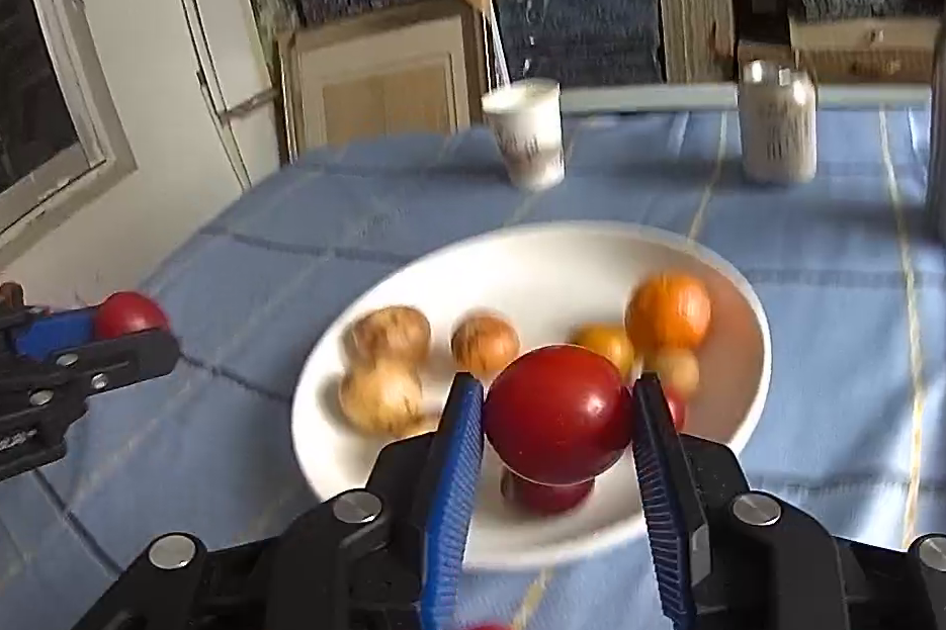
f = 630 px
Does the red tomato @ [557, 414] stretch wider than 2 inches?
No.
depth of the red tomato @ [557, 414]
The depth is 4.6 inches.
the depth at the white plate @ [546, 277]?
About 16.4 inches from the camera.
